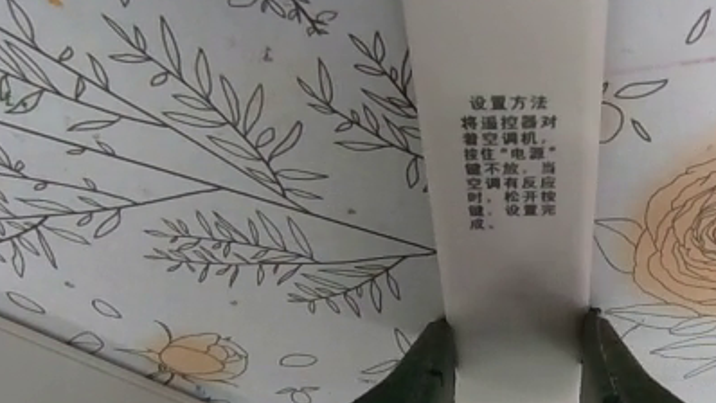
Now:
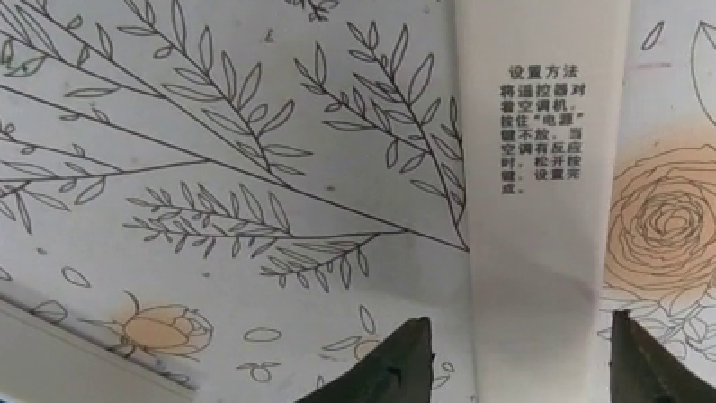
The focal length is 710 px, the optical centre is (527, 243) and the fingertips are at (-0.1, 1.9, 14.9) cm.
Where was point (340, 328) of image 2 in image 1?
[377, 351]
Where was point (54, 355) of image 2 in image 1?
[92, 387]
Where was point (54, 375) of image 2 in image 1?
out of view
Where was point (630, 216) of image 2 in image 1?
[684, 228]
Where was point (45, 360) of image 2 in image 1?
[83, 393]
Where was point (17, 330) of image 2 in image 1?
[53, 363]
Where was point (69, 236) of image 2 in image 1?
[93, 269]
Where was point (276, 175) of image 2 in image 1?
[292, 200]
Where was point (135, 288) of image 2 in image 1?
[166, 318]
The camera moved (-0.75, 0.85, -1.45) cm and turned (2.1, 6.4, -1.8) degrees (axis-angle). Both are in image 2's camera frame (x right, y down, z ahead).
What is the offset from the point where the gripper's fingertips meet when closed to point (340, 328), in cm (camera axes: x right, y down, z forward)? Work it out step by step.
In image 1: (377, 351)
Lens distortion: small
Without the rotation = (377, 351) rotated by (-2.1, -6.4, 1.8) degrees = (287, 375)
Parallax in x = 287 − 340 = -53 px
Pixels from centre = 287 − 527 = -240 px
Depth = (focal length × move right − pixels from centre × move ahead) / parallax = (710 × (-0.75) − (-240) × (-1.45)) / (-53) = (-532.5 − 348) / (-53) = -880.5 / (-53) = 16.6 cm
Right of the camera = (x − centre x) × depth / focal length = (340 − 527) × 16.6 / 710 = -4.4 cm
Down from the camera = (y − centre y) × depth / focal length = (328 − 243) × 16.6 / 710 = 2.0 cm
Offset = (right, down, depth) − fingertips = (-4.4, 2.0, 16.6) − (-0.1, 1.9, 14.9) = (-4.3, 0.1, 1.7) cm
Between the fingers? maybe
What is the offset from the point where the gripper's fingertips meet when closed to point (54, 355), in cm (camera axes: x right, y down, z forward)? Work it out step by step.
In image 1: (92, 387)
Lens distortion: small
Without the rotation = (92, 387) rotated by (-2.1, -6.4, 1.8) degrees = (-35, 411)
Parallax in x = -35 − 54 = -89 px
Pixels from centre = -35 − 527 = -562 px
Depth = (focal length × move right − pixels from centre × move ahead) / parallax = (710 × (-0.75) − (-562) × (-1.45)) / (-89) = (-532.5 − 814.9) / (-89) = -1347.4 / (-89) = 15.1 cm
Right of the camera ≈ -10.2 cm
Down from the camera ≈ 2.4 cm
Offset = (right, down, depth) − fingertips = (-10.2, 2.4, 15.1) − (-0.1, 1.9, 14.9) = (-10.1, 0.5, 0.2) cm
Between the fingers? no
